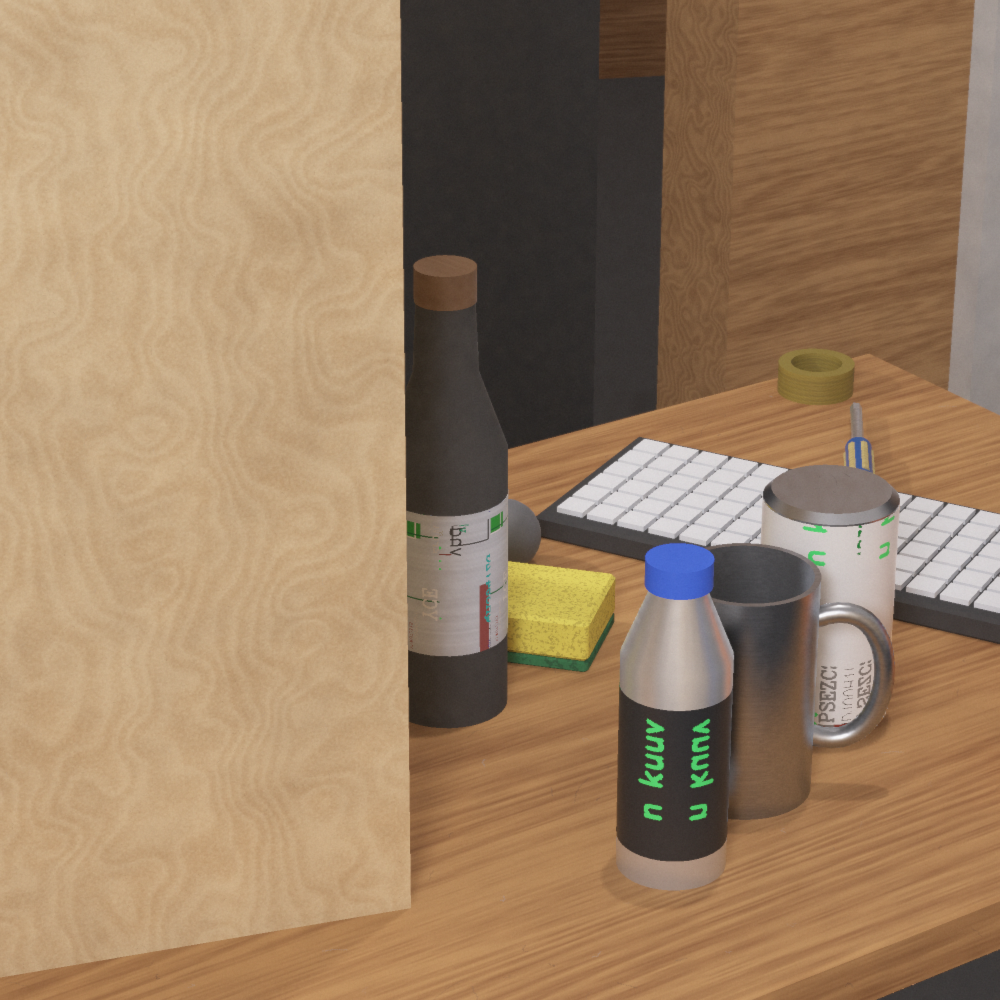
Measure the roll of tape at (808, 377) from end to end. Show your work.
Actual size ≈ 4.6 cm
Opposite edges: (778, 377), (853, 377)
Size in pixels = 853 - 778 = 75 px
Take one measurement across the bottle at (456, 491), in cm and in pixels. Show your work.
Actual size ≈ 23.6 cm
Opposite edges: (456, 256), (456, 727)
Size in pixels = 727 - 256 = 471 px
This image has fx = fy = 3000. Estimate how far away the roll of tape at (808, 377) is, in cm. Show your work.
Depth = focal length * actual size / size in pixels = 3000 * 4.6 / 75 = 184.0 cm
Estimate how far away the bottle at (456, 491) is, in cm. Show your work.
Depth = focal length * actual size / size in pixels = 3000 * 23.6 / 471 = 150.3 cm
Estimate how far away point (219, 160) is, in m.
1.164
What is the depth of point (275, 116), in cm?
116.4
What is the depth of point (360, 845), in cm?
130.9
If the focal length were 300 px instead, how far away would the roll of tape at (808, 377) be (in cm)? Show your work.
Depth = focal length * actual size / size in pixels = 300 * 4.6 / 75 = 18.4 cm
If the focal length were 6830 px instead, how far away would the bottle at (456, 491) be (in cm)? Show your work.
Depth = focal length * actual size / size in pixels = 6830 * 23.6 / 471 = 342.2 cm
